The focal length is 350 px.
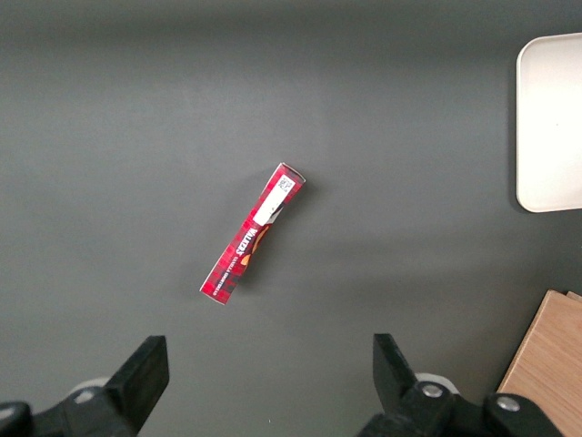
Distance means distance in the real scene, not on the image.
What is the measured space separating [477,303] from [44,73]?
0.778m

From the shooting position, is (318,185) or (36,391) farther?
(36,391)

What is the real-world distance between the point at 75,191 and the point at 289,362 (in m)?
0.451

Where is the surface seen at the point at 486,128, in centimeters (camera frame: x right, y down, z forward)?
(30.1, -14.8, 54.8)

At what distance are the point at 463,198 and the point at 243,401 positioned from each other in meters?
0.510

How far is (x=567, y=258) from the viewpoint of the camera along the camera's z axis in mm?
589

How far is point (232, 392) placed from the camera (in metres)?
0.618

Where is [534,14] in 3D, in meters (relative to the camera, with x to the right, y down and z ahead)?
(0.358, -0.311, 0.523)

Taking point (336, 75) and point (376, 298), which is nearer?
point (336, 75)

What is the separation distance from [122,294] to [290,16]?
51.2cm

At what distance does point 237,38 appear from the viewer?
521 mm

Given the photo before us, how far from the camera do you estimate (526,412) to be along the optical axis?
0.089 m

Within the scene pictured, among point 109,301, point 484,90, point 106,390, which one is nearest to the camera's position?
point 106,390

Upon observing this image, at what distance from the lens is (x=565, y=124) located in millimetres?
551

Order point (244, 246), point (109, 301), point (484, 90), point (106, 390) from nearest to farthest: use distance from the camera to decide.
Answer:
point (106, 390) < point (244, 246) < point (484, 90) < point (109, 301)

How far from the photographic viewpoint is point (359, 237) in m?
0.573

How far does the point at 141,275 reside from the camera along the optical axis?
58.1cm

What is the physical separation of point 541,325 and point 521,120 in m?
0.333

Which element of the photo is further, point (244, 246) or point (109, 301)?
point (109, 301)

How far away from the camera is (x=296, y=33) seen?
1.707ft

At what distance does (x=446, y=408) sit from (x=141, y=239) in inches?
22.04

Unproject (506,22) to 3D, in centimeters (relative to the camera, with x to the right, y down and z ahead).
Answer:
(31.7, -29.9, 52.3)

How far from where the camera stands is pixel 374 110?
0.541 meters
